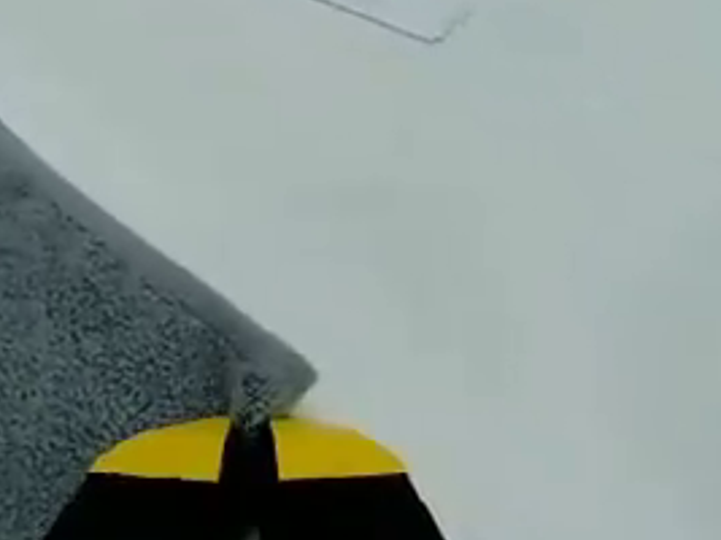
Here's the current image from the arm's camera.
How far from the camera would you say pixel (147, 22) is? Give it in centimetres. Roughly is fine.
=> 24
I need to know: is the table near (608, 182) over 10 centimetres from the camera? True or false?
=> True.
distance camera pixel (14, 125)
Give it in centimetres. Roughly is fine.
=> 20
What's the depth of pixel (473, 457) in this frame? Give it in centimetres. Roughly is fine.
=> 16
depth check: pixel (1, 400) beyond pixel (220, 171)? True or false?
=> False.
Tell me: pixel (490, 176) or pixel (608, 479), which is nearer the camera?
=> pixel (608, 479)
